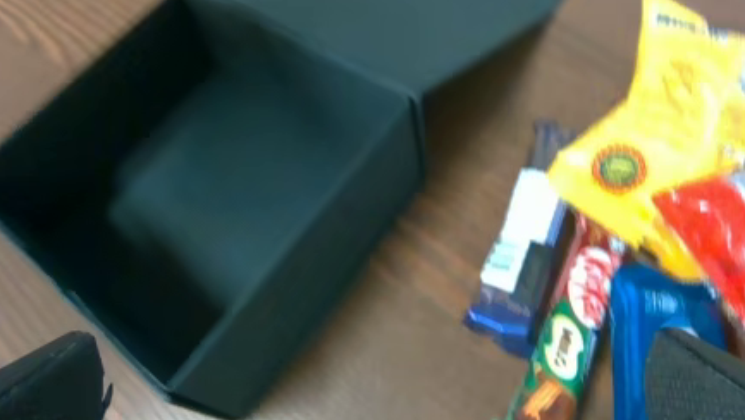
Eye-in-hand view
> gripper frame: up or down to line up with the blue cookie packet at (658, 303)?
Down
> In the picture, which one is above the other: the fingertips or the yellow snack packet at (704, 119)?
The yellow snack packet at (704, 119)
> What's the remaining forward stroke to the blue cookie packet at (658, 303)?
Approximately 13.6cm
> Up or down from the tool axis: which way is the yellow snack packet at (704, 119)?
Down
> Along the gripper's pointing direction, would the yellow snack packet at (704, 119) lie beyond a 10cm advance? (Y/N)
Y
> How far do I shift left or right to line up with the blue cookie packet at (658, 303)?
13.4cm right
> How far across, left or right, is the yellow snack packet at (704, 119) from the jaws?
18.1cm right
